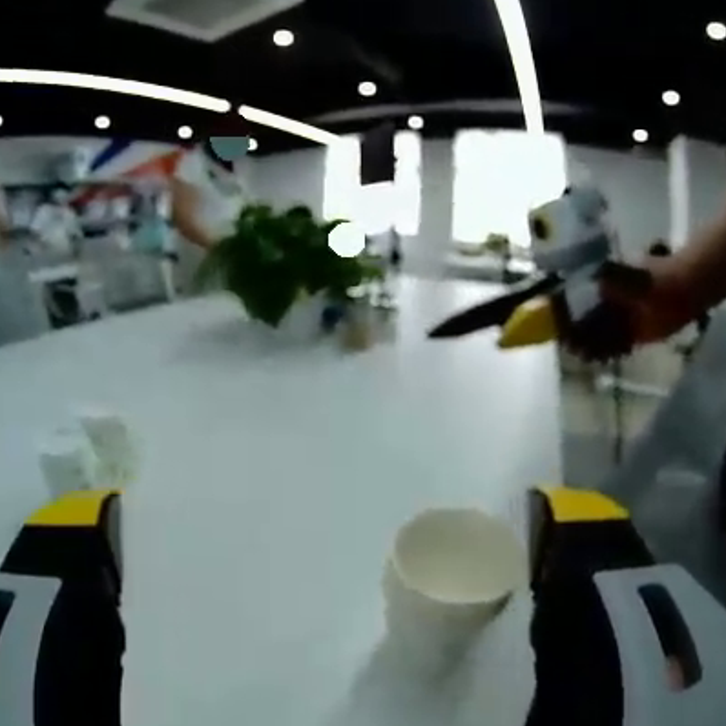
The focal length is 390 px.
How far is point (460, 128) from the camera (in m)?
4.96
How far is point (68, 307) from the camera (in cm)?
240.0
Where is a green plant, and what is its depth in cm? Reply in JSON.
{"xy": [278, 259], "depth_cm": 72.3}
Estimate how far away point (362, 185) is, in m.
2.34
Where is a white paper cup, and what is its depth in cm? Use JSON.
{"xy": [455, 566], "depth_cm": 17.7}
